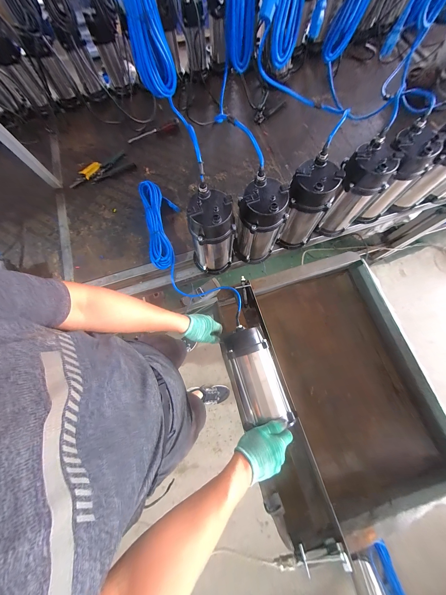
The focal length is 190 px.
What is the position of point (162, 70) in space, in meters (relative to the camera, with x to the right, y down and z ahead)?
(-0.141, -0.527, 0.441)

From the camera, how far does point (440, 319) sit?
51.13 inches

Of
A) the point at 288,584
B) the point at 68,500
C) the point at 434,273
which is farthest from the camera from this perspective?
the point at 434,273

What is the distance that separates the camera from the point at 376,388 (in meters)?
0.651

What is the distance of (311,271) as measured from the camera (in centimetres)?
67.3

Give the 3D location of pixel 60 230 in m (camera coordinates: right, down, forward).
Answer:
(-0.634, -0.262, 0.740)

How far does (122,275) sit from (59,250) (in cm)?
27.7

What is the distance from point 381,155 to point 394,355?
62.1 cm

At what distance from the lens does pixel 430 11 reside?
0.465 m

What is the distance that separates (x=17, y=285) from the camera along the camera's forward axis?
258 mm

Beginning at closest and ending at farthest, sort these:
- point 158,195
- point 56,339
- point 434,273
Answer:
point 56,339
point 158,195
point 434,273

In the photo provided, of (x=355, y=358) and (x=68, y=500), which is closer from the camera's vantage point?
(x=68, y=500)

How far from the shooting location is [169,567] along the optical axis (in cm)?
26.2

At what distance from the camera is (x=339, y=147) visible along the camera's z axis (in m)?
0.873

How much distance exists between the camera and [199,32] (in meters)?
0.773

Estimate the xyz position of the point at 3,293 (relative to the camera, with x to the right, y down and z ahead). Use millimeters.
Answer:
(-271, -6, 234)

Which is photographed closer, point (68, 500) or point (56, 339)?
point (68, 500)

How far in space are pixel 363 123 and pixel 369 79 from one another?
39.5 cm

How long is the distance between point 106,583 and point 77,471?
21.7 centimetres

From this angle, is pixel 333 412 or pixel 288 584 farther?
pixel 288 584

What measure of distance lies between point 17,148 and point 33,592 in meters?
0.990

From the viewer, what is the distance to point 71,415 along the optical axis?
0.660 ft

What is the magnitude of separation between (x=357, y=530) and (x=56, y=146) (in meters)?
1.681
